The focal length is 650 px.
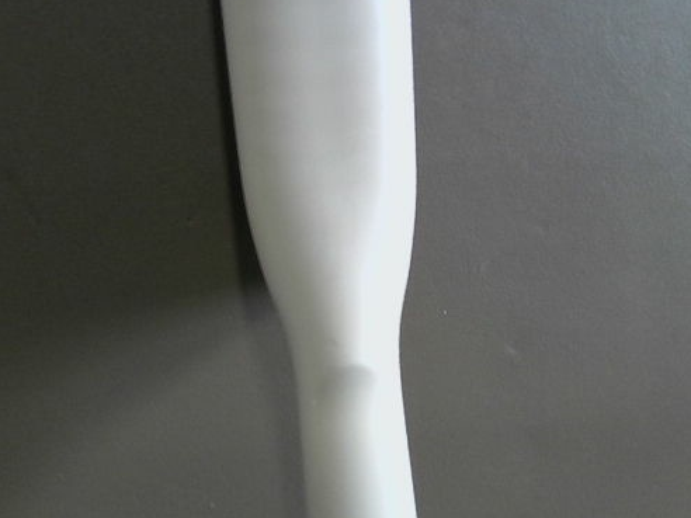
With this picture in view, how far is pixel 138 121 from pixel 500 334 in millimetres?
130

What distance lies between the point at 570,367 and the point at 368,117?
12.4cm

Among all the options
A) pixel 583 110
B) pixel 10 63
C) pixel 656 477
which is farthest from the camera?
pixel 656 477

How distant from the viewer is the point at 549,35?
195 mm

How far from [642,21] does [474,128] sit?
62 millimetres

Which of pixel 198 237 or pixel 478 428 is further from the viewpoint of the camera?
pixel 478 428

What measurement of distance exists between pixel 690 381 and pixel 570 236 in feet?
0.220

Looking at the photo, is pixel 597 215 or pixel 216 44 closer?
pixel 216 44

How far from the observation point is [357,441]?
135 mm

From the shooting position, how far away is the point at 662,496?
0.754ft

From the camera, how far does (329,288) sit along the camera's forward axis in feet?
0.454

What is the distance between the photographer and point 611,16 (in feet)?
0.643

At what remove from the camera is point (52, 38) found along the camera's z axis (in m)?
0.180

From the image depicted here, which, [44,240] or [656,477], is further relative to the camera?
[656,477]

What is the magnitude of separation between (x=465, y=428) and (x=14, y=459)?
142 mm

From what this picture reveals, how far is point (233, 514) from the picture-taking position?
0.214 metres

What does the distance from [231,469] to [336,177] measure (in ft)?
0.386

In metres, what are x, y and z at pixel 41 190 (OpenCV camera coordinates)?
(-0.089, -0.020, 0.188)

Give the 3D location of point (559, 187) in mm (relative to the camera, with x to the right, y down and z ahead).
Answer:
(67, -23, 205)

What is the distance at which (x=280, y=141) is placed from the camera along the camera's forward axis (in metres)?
0.138

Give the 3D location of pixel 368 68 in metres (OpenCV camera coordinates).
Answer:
(0.005, -0.041, 0.137)

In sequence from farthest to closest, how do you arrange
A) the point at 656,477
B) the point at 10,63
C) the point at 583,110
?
1. the point at 656,477
2. the point at 583,110
3. the point at 10,63

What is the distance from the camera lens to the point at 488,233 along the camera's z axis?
0.205 meters
